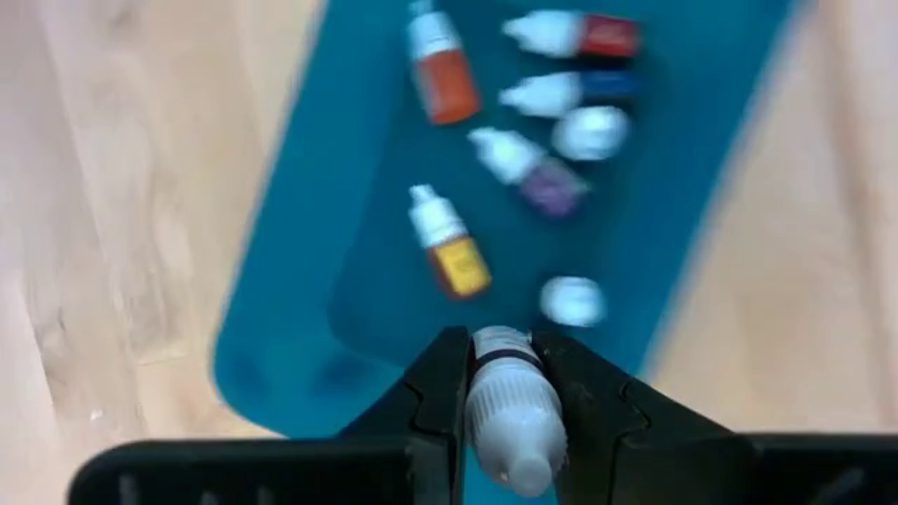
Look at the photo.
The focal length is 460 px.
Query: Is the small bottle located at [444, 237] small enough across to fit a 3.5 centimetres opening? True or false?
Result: True
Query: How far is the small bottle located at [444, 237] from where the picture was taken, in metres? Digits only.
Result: 0.187
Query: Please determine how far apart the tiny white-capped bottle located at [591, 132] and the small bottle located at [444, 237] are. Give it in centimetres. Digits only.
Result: 7.1
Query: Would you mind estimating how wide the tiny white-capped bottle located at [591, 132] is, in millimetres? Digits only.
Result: 21
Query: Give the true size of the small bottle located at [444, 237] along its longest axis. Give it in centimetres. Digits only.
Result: 5.1
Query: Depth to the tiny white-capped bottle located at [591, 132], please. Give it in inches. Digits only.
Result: 6.9
